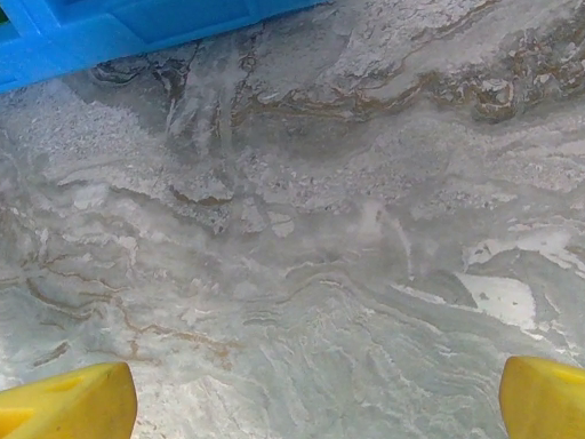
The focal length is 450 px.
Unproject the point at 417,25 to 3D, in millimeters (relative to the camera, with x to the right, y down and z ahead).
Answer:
(68, -106, 239)

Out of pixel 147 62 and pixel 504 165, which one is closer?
pixel 504 165

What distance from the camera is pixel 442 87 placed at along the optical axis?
22.6 cm

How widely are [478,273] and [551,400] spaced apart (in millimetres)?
131

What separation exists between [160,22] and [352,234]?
0.153 metres

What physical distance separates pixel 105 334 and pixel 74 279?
40 millimetres

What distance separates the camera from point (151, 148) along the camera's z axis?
0.270 m

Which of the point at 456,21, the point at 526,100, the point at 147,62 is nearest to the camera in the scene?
the point at 526,100

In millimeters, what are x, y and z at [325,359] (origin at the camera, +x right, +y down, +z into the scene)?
(15, 66, 209)

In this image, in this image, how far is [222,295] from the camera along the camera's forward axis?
0.233m

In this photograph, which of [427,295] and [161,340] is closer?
[427,295]

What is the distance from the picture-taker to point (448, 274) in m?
0.202

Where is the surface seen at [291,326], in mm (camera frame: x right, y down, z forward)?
(0, 52, 218)

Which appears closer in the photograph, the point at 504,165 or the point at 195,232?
the point at 504,165

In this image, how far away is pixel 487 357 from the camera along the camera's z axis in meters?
0.189

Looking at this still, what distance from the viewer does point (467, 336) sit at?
193 millimetres

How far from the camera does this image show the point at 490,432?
0.181m

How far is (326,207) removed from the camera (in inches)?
8.98

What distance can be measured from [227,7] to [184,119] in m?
0.069

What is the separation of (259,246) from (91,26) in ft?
0.481

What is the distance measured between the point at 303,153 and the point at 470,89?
0.092 meters

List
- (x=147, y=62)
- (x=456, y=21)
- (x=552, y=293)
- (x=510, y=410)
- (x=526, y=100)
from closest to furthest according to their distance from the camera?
(x=510, y=410) < (x=552, y=293) < (x=526, y=100) < (x=456, y=21) < (x=147, y=62)

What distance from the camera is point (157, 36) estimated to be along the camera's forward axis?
25.0 cm
